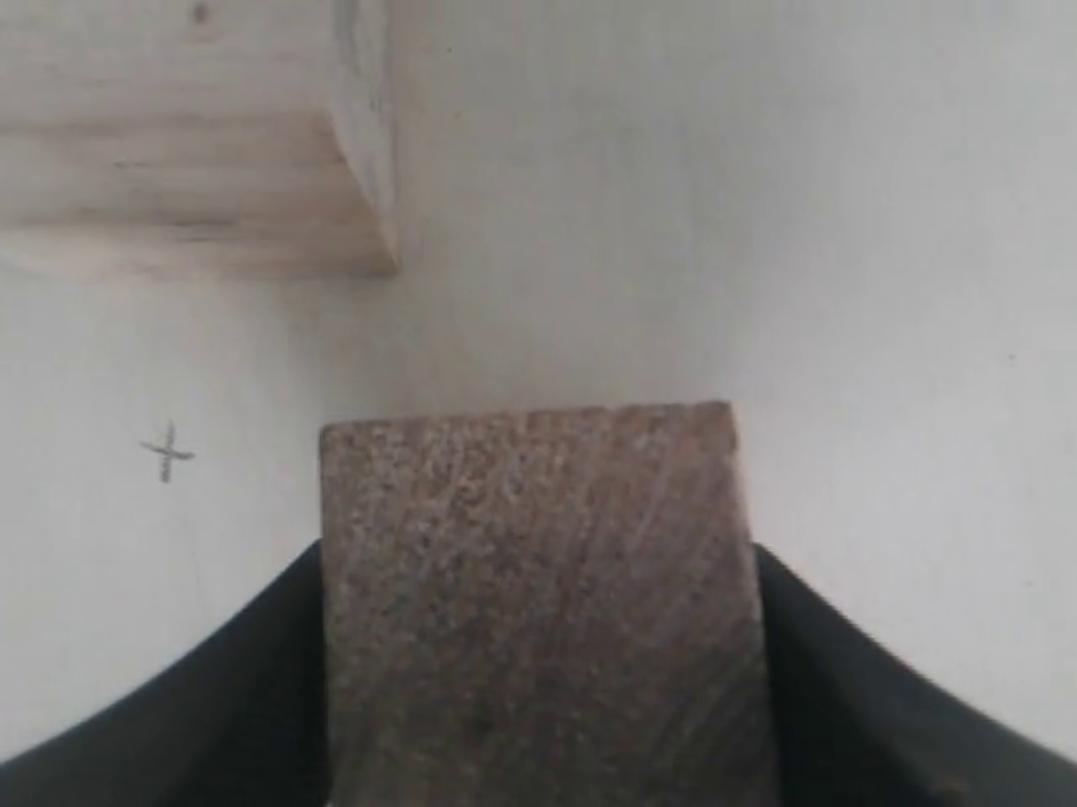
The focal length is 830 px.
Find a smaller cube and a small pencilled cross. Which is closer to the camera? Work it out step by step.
Smaller cube: pixel (530, 506), depth ≈ 9.0 cm
Small pencilled cross: pixel (165, 451), depth ≈ 14.1 cm
Comparison: 9.0 < 14.1
Closer to the camera: smaller cube
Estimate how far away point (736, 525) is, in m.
0.089
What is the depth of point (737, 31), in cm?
15.3
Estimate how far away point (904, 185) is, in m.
0.150
